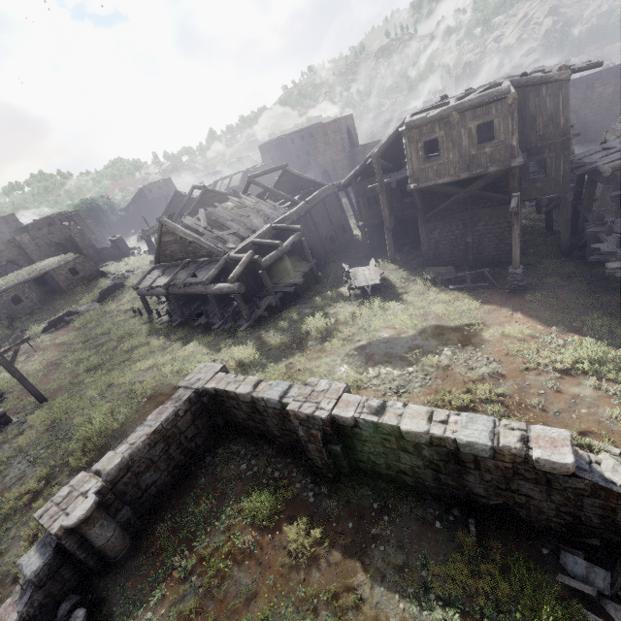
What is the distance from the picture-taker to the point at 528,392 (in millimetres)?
9992

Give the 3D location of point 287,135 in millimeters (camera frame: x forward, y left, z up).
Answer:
(57031, 4188, 32169)

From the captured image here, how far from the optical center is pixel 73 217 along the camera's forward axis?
195ft

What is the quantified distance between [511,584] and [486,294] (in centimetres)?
1283

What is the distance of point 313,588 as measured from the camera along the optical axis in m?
6.70

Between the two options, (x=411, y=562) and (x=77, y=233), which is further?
(x=77, y=233)

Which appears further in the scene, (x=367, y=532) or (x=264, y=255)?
(x=264, y=255)

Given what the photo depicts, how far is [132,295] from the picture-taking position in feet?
94.4

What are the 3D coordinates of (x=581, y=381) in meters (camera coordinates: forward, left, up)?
(9.88, -8.63, -2.27)

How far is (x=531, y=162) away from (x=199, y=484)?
2866 cm

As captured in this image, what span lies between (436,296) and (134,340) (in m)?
19.0

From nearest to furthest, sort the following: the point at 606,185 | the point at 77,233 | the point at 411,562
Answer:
the point at 411,562 < the point at 606,185 < the point at 77,233

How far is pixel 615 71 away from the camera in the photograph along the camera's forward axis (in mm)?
41562

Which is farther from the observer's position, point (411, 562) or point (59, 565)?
point (59, 565)

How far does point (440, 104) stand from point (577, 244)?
11.4 metres

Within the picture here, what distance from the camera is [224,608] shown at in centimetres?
674

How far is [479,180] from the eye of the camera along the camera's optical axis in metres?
15.8

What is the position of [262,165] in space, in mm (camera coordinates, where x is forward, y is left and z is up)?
(53875, 8334, 25170)

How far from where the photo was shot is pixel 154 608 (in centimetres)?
703

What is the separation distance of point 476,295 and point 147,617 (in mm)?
17065

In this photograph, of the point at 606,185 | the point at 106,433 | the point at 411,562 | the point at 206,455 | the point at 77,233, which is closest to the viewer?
the point at 411,562

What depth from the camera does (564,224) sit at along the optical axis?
1684cm

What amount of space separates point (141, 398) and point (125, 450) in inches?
209
